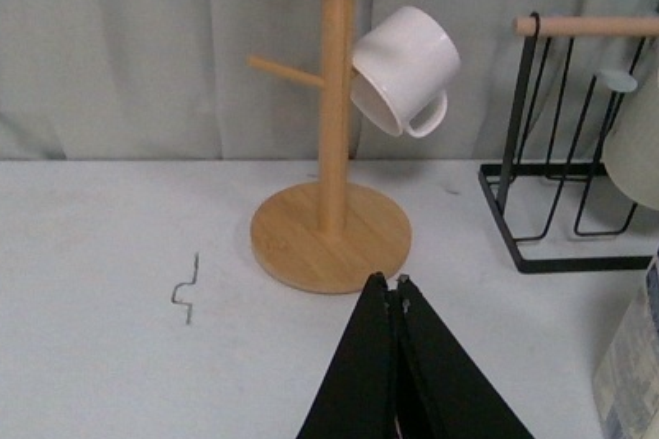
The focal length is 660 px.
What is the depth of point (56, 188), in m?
0.58
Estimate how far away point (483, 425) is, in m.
0.07
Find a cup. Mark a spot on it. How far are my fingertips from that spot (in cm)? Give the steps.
Where the fingertips would meet: pixel (374, 279), depth ≈ 10.2 cm
Cup: pixel (406, 58), depth ≈ 45.3 cm
Ahead = object depth − fingertip depth = 45.3 − 10.2 = 35.1 cm
Right of the fingertips ≈ 5.3 cm
Down from the fingertips ≈ -7.8 cm
Total distance = √(ahead² + right² + down²) = √(35.1² + 5.3² + (-7.8)²) = 36.3 cm
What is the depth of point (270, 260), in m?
0.49
